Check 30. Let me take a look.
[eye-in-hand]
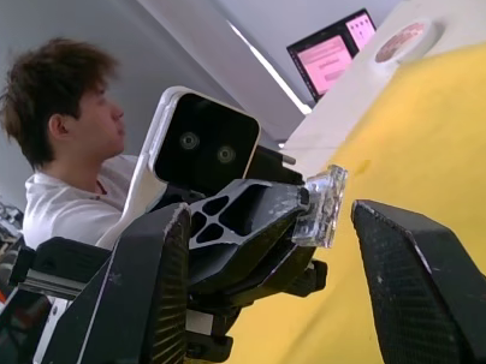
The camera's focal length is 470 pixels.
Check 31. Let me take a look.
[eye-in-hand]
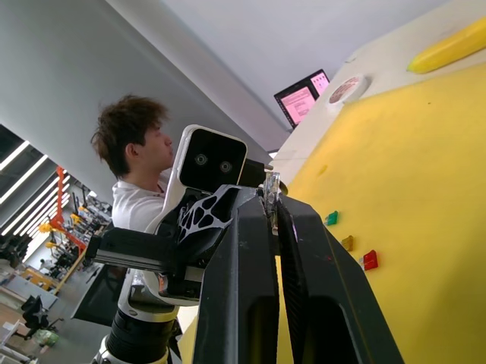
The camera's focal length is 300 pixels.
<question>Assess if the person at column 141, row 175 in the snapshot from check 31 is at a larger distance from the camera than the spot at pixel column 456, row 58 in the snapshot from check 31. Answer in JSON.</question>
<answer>{"value": true}</answer>
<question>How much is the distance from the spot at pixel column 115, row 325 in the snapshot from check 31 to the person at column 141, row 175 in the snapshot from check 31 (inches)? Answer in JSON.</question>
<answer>{"value_in": 27.7}</answer>
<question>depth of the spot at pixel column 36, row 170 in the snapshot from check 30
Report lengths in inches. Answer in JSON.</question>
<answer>{"value_in": 38.7}</answer>
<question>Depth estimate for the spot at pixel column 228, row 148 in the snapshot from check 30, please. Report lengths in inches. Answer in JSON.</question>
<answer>{"value_in": 8.7}</answer>
